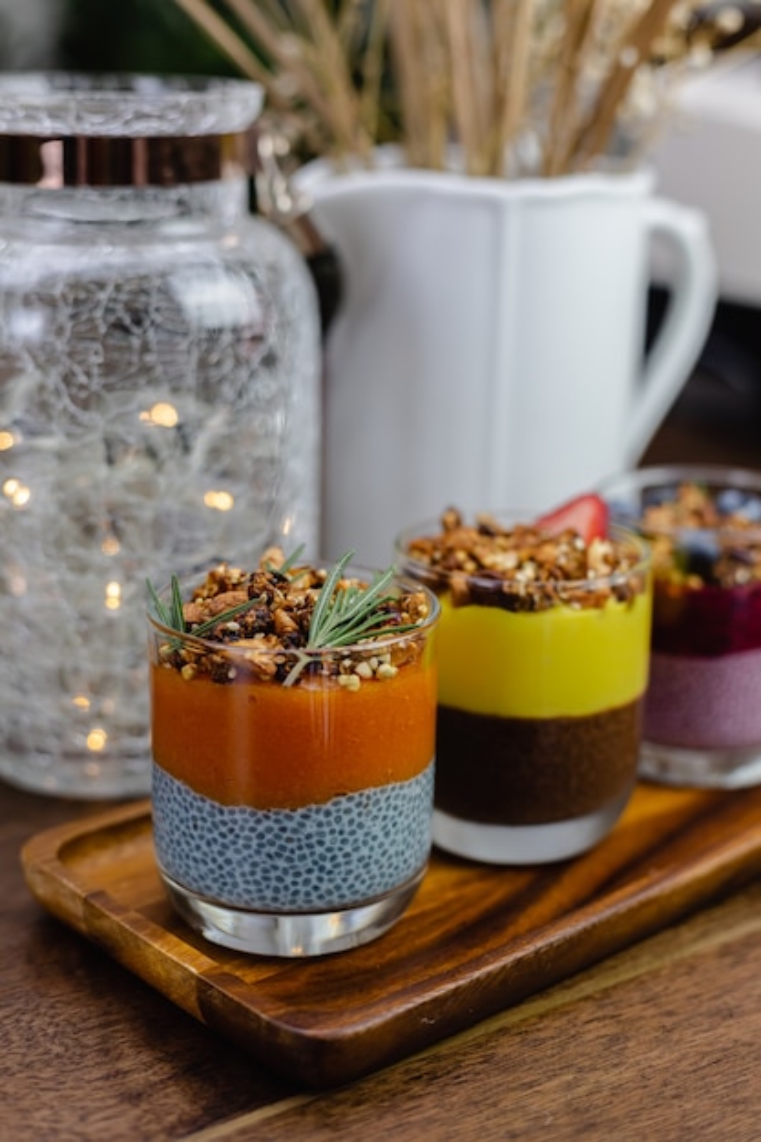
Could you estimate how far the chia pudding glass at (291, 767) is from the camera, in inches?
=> 26.8 in
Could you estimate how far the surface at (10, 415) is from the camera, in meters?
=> 0.795 m
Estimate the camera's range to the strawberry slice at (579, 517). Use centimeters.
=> 78.9 cm
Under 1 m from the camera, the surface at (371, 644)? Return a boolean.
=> true
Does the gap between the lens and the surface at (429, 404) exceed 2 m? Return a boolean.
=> false
